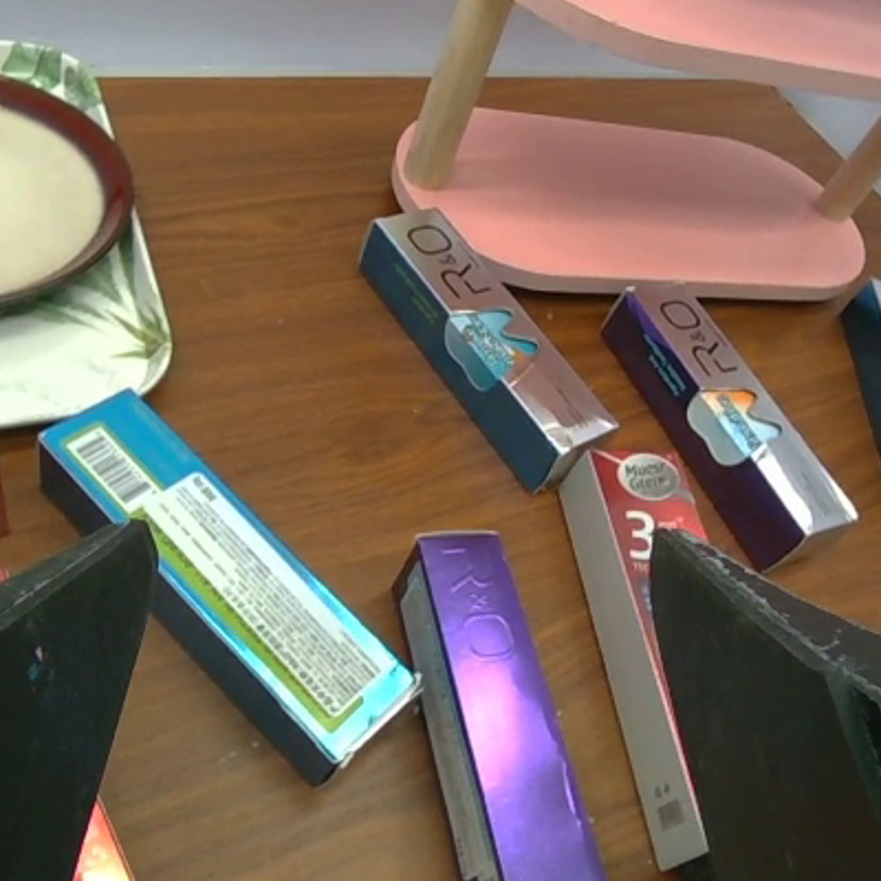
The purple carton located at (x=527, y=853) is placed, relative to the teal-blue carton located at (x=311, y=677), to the right in this shot.
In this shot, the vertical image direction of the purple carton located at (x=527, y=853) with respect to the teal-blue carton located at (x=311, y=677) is down.
